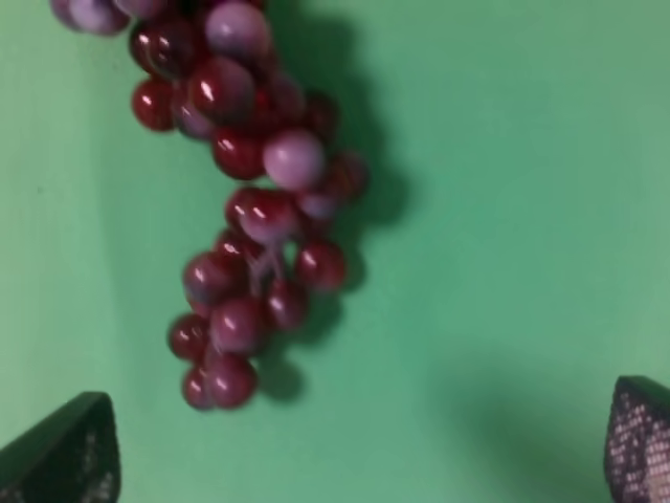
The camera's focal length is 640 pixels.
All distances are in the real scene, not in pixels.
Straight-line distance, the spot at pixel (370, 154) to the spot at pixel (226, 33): 8.3 centimeters.
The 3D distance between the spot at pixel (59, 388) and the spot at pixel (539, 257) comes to 20.3 centimeters.
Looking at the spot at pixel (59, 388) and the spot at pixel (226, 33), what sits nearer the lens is the spot at pixel (226, 33).
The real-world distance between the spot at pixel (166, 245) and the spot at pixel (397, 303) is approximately 9.7 centimeters.
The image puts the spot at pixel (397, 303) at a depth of 25.0 centimeters.
